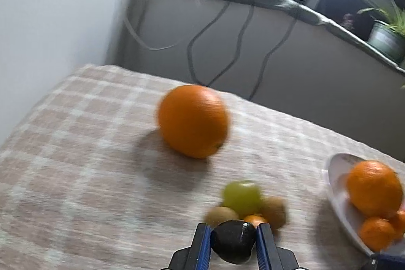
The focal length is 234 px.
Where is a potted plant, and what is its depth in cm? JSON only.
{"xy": [394, 28], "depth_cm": 52.3}
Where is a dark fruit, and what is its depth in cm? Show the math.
Location: (233, 241)
Endpoints: (226, 261), (239, 219)
Size in pixels = √((239 - 226)² + (261 - 219)²) = 44 px
Real size ≈ 2.3 cm
Distance from the camera = focal length · real size / size in pixels = 234 · 2.3 / 44 = 12.2 cm
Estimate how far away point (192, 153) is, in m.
0.208
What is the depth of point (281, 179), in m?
0.248
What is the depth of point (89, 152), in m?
0.180
